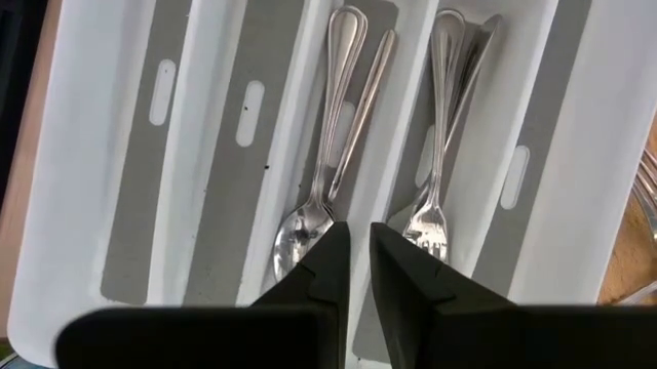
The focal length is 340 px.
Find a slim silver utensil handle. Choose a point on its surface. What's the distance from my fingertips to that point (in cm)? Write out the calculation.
Where the fingertips would meet: at (358, 240), depth: about 10.9 cm
Slim silver utensil handle: at (365, 104), depth: about 20.9 cm
Ahead = object depth - fingertip depth = 20.9 - 10.9 = 10.0 cm
Right of the fingertips: about 1.4 cm
Down from the fingertips: about -6.8 cm
Total distance = sqrt(ahead^2 + right^2 + down^2) = sqrt(10.0^2 + 1.4^2 + (-6.8)^2) = 12.2 cm
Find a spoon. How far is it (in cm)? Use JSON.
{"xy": [306, 224], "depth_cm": 20.0}
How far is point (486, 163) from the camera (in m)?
0.20
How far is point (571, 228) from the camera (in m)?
0.20
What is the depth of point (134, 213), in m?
0.22
